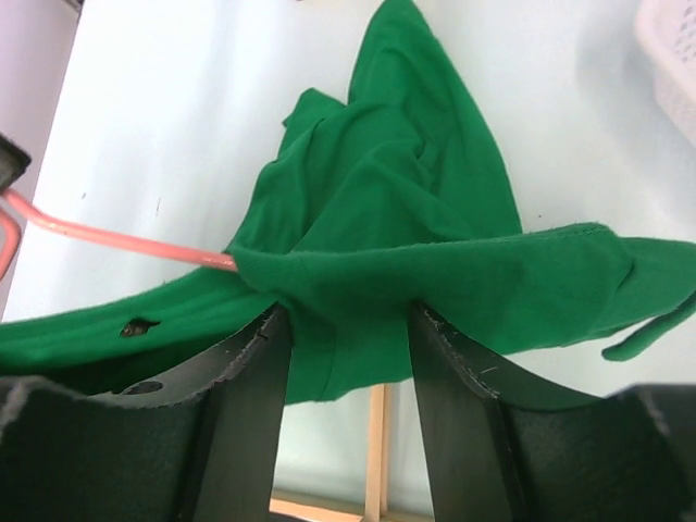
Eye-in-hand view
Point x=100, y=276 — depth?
56 centimeters
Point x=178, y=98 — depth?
58 centimeters
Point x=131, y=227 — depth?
56 centimeters
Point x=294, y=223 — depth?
46 centimeters
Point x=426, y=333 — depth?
12 centimeters
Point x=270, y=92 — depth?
53 centimeters
